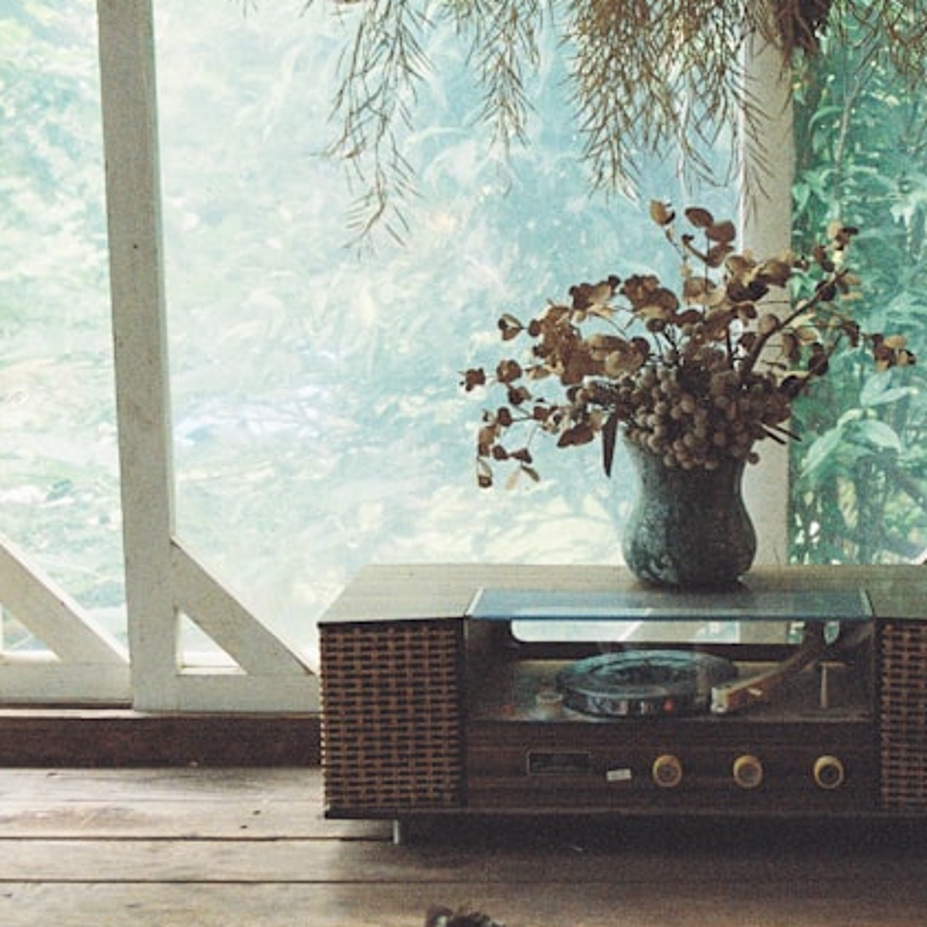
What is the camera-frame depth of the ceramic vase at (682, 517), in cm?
200.6
